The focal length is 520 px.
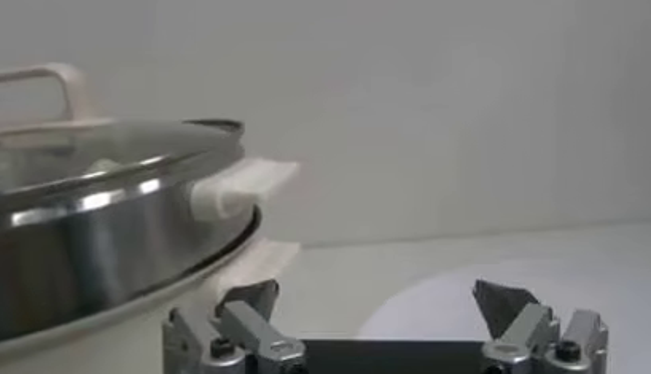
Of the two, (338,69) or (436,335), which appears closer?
(436,335)

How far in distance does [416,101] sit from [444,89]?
1.54 inches

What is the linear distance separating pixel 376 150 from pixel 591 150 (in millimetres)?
281

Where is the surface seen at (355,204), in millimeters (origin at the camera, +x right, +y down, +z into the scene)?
(43, 23, 719)

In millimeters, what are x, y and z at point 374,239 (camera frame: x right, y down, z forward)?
(70, 73, 731)

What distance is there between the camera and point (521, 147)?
67.0cm

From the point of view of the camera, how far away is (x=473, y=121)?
0.666 m

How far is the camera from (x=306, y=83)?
0.678 m

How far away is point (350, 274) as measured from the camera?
2.143 feet

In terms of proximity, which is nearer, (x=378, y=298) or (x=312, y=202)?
(x=378, y=298)

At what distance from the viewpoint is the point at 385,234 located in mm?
727

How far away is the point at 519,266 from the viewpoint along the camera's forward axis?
0.601 metres

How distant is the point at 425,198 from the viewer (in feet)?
2.299

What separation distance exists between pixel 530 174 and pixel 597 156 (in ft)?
0.289

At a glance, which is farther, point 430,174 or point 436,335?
point 430,174

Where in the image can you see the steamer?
(13, 255)

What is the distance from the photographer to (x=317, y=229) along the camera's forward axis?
0.737m

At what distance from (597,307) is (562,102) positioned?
0.281 m
